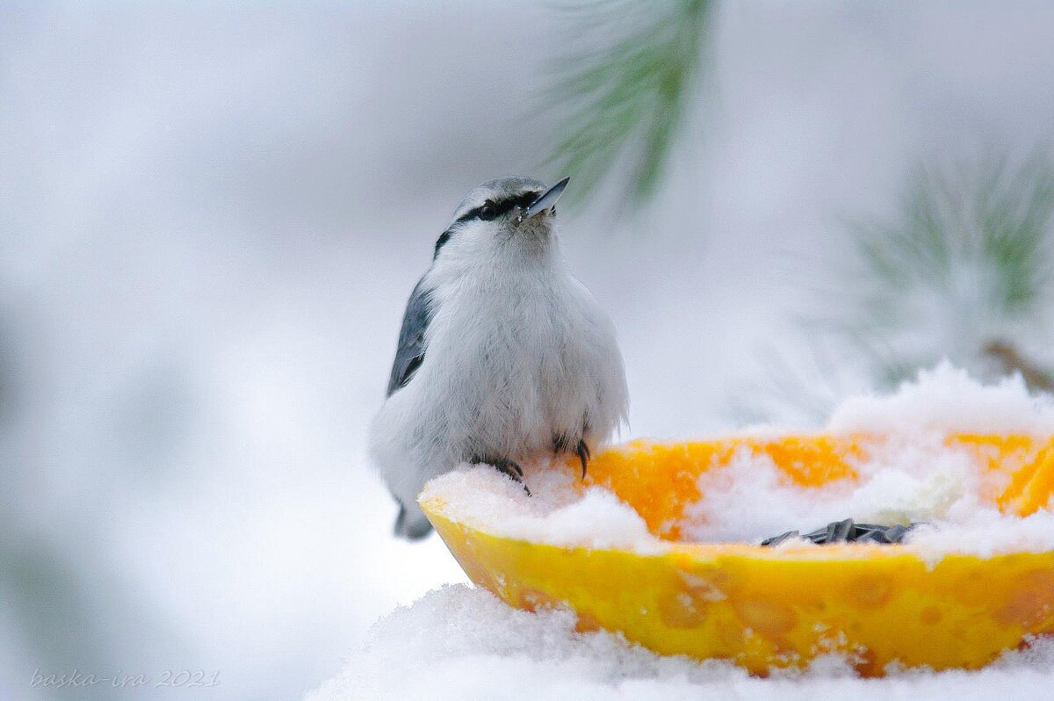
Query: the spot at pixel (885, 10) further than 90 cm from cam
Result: No
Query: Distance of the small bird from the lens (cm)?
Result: Roughly 46 cm
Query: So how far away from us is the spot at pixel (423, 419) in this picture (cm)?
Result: Roughly 46 cm
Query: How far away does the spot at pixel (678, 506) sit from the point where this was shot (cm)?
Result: Roughly 42 cm
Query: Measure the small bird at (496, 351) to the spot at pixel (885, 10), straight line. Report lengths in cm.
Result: Roughly 26 cm
